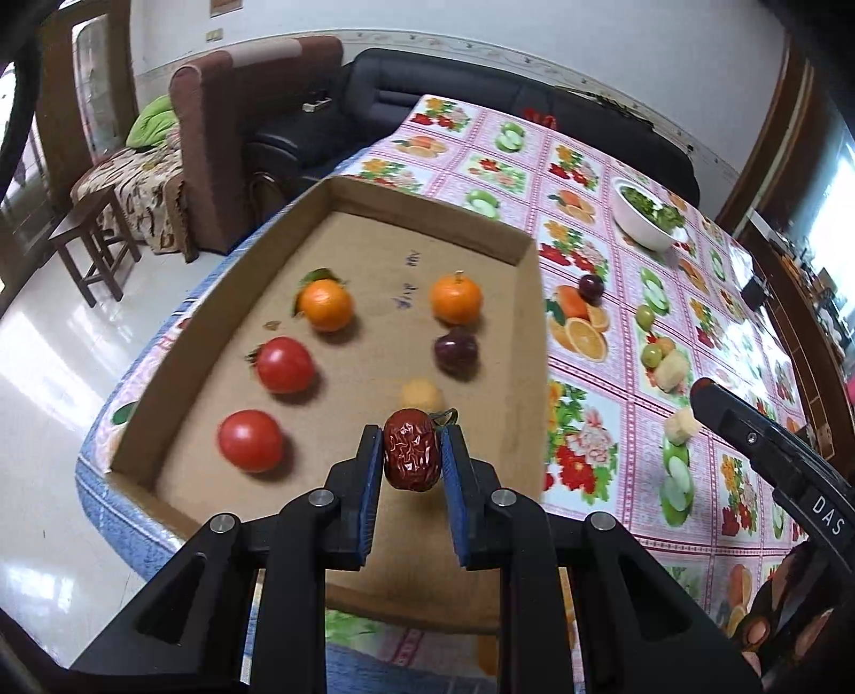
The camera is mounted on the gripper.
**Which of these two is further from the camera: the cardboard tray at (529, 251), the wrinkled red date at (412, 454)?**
cardboard tray

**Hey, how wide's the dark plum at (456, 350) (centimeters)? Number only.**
2.8

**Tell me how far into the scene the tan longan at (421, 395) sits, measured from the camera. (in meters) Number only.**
0.173

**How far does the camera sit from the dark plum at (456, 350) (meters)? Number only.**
0.198

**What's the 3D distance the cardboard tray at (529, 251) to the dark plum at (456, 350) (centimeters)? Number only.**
14.3

